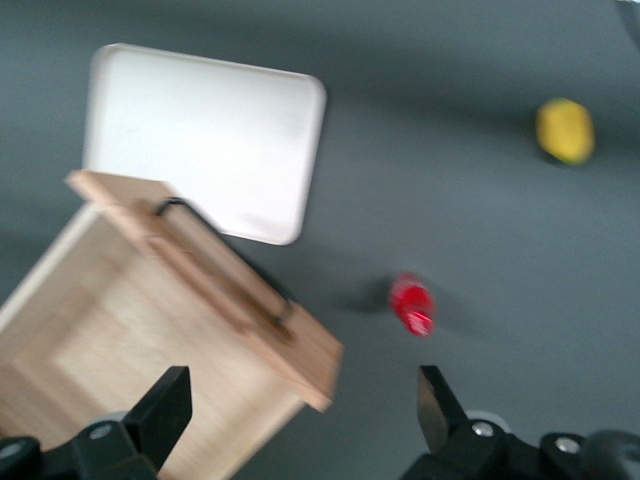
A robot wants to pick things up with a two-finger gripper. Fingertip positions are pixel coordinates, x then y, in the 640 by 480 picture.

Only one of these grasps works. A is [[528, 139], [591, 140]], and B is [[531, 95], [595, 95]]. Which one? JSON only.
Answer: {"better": "A", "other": "slips"}

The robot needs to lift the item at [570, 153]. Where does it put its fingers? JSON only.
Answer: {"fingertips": [[528, 137], [590, 126]]}

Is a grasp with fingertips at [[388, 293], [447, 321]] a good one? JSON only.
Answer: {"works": true}

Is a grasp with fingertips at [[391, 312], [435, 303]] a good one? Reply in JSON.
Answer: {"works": true}

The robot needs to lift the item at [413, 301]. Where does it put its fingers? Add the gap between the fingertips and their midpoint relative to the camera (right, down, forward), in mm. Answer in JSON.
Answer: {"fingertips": [[392, 314], [437, 314]], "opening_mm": 53, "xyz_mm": [109, 89, 464]}

